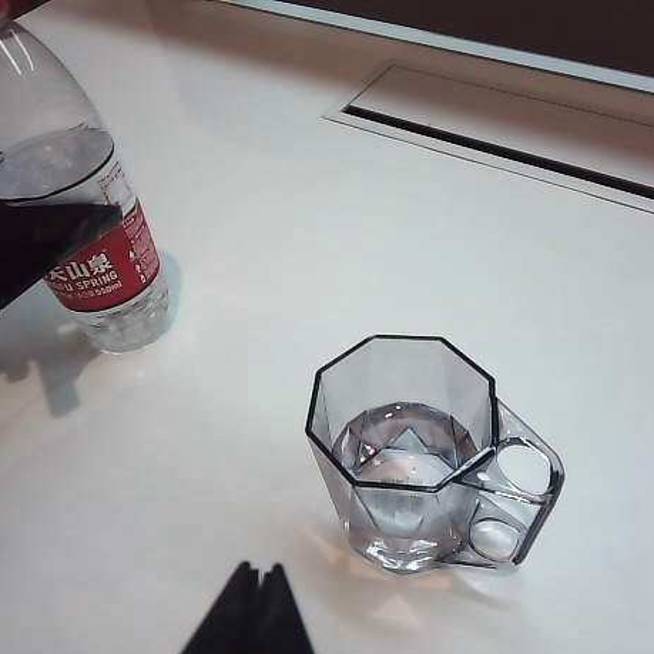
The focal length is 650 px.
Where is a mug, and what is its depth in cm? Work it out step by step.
Pixel: (412, 412)
Endpoints: (337, 358), (508, 567)
Apparent size = sqrt((508 - 337)^2 + (567 - 358)^2) = 270 px
Real size: about 12.9 cm
Distance from the camera = focal length * real size / apparent size = 650 * 12.9 / 270 = 31.1 cm
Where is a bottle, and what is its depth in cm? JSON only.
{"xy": [36, 141], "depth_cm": 32.3}
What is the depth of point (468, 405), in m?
0.302
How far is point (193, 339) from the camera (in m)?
0.446
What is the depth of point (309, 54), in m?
0.698
